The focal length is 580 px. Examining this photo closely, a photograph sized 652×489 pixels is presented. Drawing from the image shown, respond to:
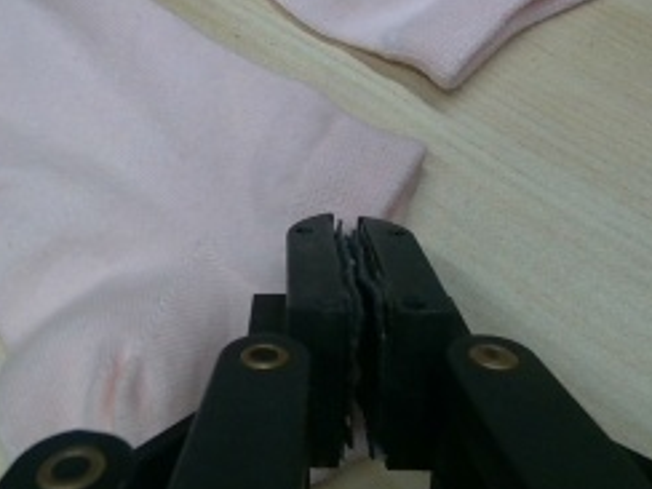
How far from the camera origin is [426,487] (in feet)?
0.34

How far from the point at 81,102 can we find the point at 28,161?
0.058 ft

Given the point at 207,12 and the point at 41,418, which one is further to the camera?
the point at 207,12

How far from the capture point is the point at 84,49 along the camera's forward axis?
0.13m

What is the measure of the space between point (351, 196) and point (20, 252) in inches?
2.35

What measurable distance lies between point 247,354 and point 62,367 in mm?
40

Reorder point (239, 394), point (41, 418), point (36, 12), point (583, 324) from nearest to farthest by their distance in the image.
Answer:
point (239, 394), point (41, 418), point (583, 324), point (36, 12)

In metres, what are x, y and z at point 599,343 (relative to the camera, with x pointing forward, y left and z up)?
(0.110, -0.051, -0.018)

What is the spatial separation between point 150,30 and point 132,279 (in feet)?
0.20

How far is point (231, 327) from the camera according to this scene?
0.09 metres

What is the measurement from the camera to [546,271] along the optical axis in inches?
4.55

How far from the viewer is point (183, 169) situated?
0.359ft

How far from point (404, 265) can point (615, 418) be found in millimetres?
55

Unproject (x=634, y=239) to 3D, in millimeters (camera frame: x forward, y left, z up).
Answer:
(117, -60, 1)

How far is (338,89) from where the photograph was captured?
0.13m

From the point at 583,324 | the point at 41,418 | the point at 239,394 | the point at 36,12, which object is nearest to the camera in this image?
the point at 239,394

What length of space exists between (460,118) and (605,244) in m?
0.04

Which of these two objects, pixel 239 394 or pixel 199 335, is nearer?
pixel 239 394

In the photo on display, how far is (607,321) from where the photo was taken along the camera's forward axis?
112 millimetres

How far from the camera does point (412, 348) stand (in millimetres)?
73

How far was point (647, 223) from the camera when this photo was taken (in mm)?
118

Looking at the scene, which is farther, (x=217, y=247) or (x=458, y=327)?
(x=217, y=247)

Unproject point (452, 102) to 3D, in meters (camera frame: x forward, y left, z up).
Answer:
(0.129, -0.028, 0.031)
